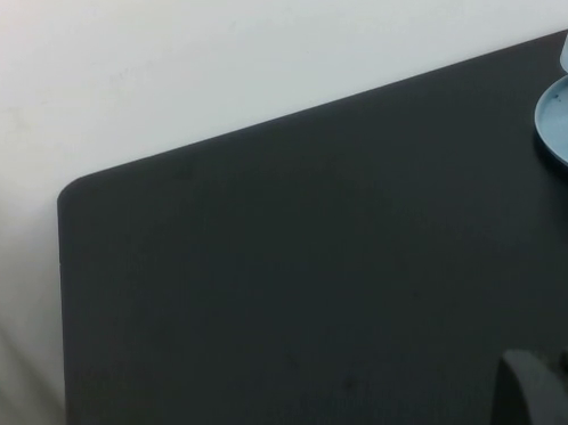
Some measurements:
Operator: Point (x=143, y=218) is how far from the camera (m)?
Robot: Around 0.616 m.
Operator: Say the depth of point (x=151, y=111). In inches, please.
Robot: Depth: 26.0 in.
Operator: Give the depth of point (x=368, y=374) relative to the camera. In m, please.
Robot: It's roughly 0.461 m from the lens.
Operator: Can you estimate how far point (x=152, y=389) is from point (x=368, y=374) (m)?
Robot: I'd say 0.150 m.
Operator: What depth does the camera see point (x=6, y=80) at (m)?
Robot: About 0.602 m from the camera.
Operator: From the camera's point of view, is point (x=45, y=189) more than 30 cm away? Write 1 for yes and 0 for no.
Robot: 1
